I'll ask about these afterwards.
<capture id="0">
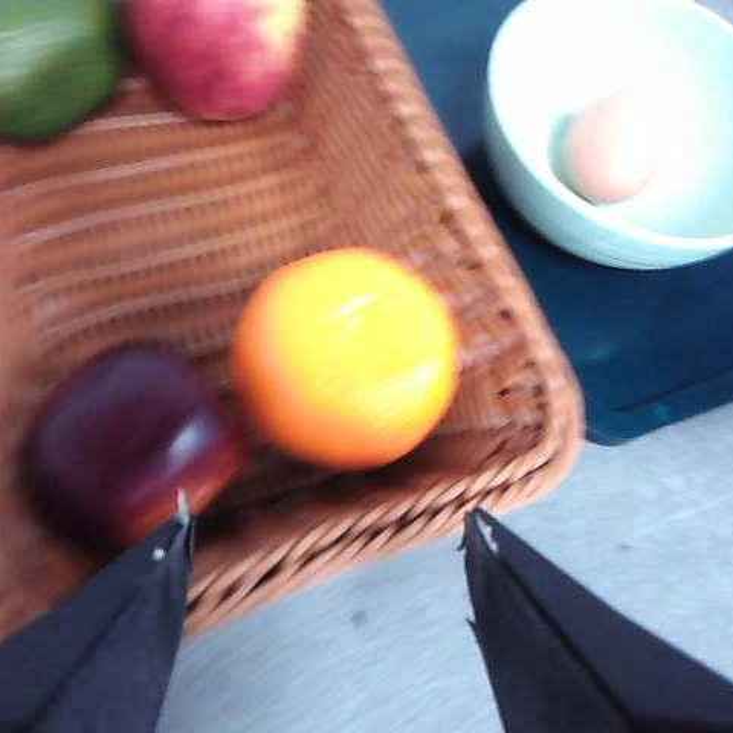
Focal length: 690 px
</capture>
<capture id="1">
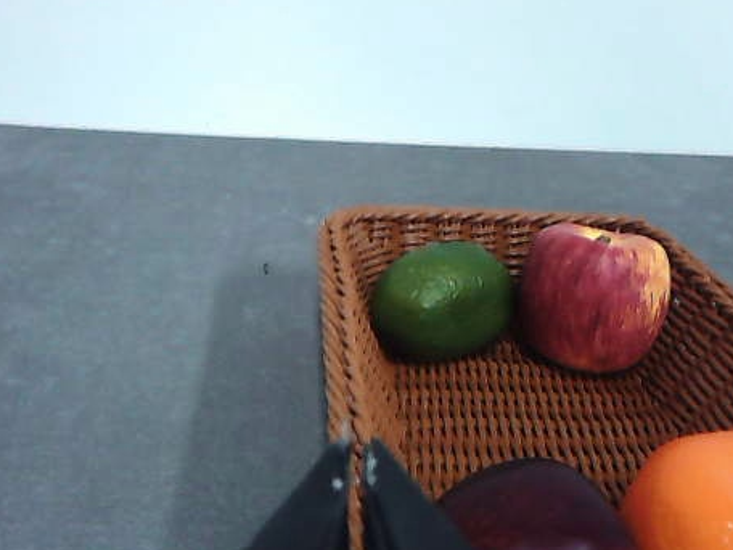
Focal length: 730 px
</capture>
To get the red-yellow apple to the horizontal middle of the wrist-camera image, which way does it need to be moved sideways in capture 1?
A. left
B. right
A

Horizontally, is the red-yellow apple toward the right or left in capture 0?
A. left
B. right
A

